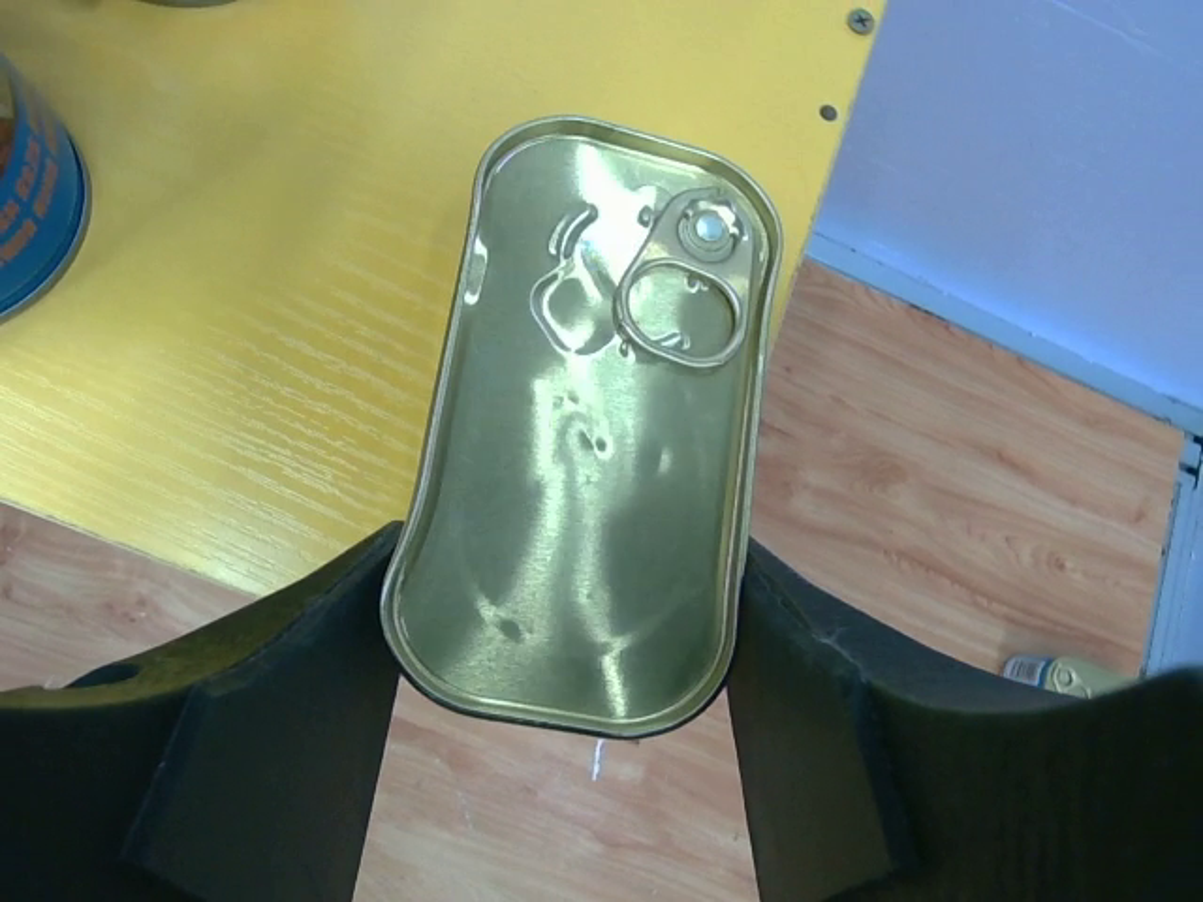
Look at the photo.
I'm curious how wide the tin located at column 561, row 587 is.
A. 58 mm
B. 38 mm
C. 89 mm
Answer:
A.
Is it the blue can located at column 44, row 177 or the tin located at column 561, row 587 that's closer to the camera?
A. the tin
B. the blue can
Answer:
A.
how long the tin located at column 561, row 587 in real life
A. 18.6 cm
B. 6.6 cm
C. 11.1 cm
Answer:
C.
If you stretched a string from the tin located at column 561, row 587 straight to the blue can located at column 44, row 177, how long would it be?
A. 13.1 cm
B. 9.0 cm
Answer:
A.
